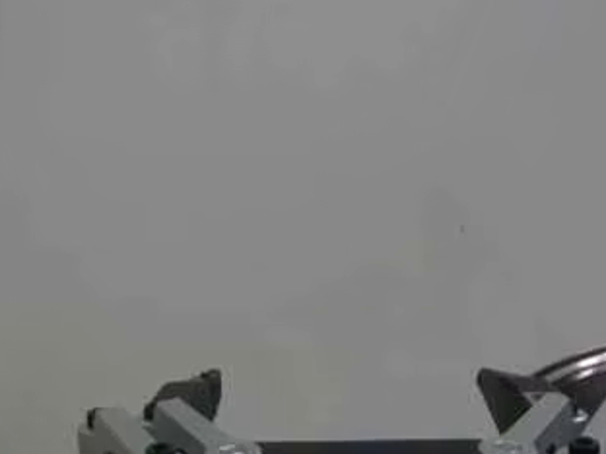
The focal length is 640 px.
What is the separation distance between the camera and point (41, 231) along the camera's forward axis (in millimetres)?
664

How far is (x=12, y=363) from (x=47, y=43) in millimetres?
333

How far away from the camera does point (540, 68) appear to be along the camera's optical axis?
62.3 centimetres

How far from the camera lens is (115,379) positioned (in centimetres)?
65.9

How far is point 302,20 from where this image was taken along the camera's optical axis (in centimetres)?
64.0

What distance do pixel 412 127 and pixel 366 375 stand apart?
253 millimetres

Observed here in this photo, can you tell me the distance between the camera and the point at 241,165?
647 mm

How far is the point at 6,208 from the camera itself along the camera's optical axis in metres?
0.67

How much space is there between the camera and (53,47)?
2.165 feet

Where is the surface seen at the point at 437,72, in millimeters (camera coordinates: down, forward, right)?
(-153, 631, 134)

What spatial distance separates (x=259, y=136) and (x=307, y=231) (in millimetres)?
107

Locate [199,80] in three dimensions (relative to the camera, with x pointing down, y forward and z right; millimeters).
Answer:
(-148, 649, -105)

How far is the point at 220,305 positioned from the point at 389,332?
0.17 meters

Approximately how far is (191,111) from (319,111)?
0.13 m

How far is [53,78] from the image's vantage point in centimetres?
66.0

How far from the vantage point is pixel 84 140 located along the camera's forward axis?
0.66 m

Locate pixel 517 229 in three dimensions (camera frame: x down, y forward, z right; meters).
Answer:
(0.003, 0.628, 0.213)
